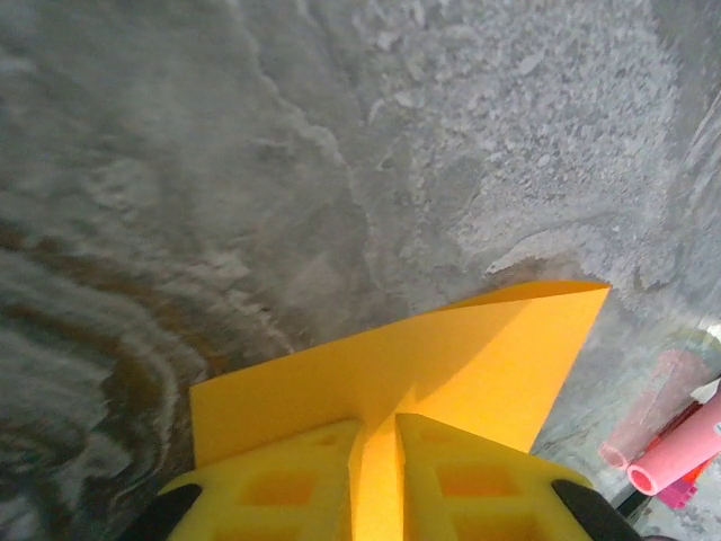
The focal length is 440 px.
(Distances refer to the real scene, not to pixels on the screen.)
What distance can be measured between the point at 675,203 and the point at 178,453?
0.496 feet

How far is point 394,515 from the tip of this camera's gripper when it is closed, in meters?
0.038

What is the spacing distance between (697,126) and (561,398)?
0.096 meters

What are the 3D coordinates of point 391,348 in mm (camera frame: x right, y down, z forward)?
(5, 15, 84)

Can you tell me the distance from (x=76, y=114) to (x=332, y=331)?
47mm

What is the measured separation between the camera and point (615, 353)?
17.2 cm

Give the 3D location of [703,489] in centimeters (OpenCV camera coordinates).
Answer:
(45.6, 29.5, 59.2)

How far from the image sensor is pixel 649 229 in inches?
5.28

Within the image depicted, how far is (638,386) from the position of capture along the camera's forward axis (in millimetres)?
221

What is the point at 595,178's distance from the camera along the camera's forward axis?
0.330ft

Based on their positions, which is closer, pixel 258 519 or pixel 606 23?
pixel 258 519

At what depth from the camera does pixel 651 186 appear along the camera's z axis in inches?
4.75

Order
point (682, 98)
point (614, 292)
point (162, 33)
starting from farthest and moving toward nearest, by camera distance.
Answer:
point (614, 292) → point (682, 98) → point (162, 33)

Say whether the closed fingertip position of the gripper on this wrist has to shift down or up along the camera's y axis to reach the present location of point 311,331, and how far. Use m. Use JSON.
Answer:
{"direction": "up", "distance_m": 0.025}

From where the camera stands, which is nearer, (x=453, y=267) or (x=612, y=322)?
(x=453, y=267)

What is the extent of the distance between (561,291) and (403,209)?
0.065m

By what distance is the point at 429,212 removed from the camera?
0.074 meters

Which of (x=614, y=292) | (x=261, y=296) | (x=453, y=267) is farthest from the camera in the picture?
(x=614, y=292)

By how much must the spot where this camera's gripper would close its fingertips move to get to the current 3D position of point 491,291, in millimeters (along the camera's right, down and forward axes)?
(26, -31, 4)

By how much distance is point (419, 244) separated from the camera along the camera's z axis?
76 millimetres

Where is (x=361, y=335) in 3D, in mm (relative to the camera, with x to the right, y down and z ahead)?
(-1, 11, 78)

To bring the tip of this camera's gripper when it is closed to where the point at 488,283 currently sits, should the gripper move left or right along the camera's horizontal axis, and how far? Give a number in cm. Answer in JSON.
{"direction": "right", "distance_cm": 2.5}

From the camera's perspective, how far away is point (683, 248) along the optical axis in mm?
161

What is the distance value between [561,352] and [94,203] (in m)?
0.127

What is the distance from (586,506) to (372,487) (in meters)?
0.057

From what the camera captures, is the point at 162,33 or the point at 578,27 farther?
the point at 578,27

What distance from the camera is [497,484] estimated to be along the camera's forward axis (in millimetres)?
69
